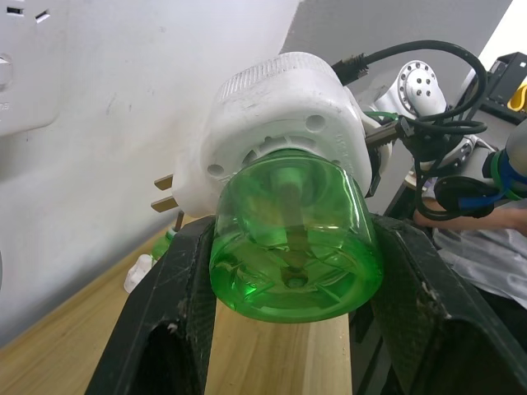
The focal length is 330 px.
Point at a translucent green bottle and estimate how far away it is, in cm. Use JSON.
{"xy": [295, 257], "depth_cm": 7.4}
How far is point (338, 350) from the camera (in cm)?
34.5
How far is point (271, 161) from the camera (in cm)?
8.3
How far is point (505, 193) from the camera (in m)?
0.309
